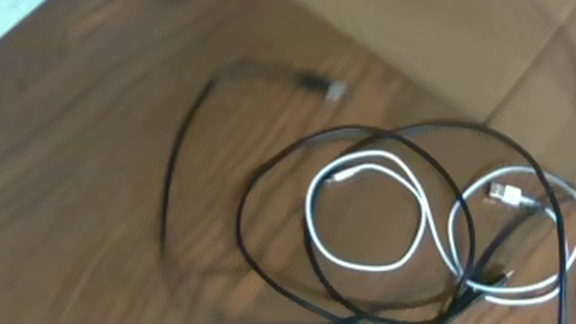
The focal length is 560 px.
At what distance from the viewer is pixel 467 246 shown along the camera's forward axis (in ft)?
1.519

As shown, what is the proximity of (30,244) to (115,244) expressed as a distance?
0.237ft

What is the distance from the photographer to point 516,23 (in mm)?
402

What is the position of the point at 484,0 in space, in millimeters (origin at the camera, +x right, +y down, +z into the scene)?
(138, -114, 408)

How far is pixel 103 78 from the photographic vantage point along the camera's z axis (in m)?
0.518

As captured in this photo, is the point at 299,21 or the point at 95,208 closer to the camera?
the point at 95,208

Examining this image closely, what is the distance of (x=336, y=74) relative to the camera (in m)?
0.527

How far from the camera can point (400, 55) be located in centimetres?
51.3

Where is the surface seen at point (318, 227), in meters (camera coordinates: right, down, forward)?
(0.024, 0.055, 0.465)

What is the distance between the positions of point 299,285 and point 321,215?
6.3 centimetres

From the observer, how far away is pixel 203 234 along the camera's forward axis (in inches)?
18.08

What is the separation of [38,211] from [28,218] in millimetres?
10

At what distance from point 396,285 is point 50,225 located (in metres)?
0.292

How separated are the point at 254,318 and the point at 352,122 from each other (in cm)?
19.4

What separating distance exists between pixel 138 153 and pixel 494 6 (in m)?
0.307

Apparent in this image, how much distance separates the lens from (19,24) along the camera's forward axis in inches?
21.24

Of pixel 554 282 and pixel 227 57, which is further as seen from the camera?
pixel 227 57

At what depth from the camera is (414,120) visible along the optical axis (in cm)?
50.9

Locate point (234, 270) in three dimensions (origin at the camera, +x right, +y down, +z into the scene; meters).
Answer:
(-0.044, 0.088, 0.448)

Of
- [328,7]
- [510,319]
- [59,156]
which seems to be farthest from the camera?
[328,7]

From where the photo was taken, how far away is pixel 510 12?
401 mm

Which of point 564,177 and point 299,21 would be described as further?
point 299,21

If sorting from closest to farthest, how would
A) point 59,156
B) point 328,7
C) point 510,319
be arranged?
point 510,319 < point 59,156 < point 328,7
